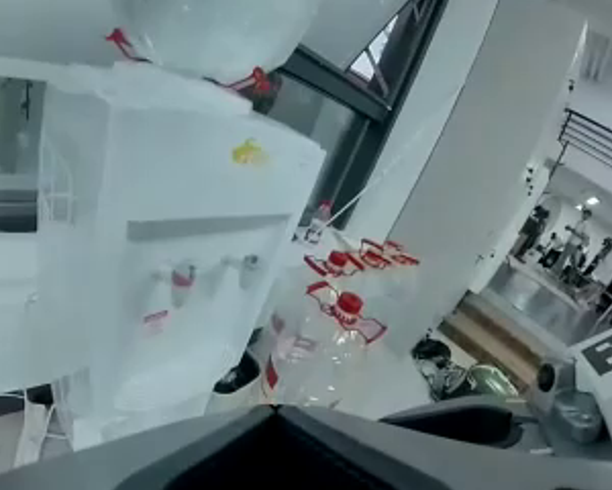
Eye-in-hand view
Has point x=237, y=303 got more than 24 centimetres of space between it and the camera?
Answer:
yes
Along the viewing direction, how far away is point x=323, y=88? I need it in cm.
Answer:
118.3 centimetres
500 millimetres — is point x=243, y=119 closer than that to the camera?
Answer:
yes
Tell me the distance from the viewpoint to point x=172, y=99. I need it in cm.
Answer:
23.9 centimetres
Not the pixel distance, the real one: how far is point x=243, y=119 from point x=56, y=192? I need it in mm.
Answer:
222 millimetres
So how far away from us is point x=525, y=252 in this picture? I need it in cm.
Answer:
540.9 centimetres
